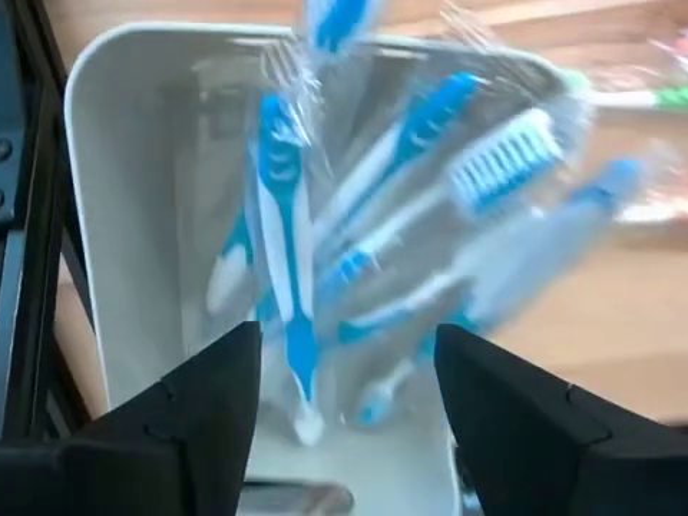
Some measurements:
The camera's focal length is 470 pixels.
| closest to lens, the spot at pixel (126, 134) or the spot at pixel (629, 112) | The spot at pixel (126, 134). |
| range to the spot at pixel (641, 181) | 21.7cm. |
| distance the spot at pixel (126, 134) to the spot at pixel (129, 138) | 0.3cm. |
| the spot at pixel (651, 293) distance from lens | 24.7cm. |
| the spot at pixel (188, 284) depth from viewpoint | 22.3cm. |
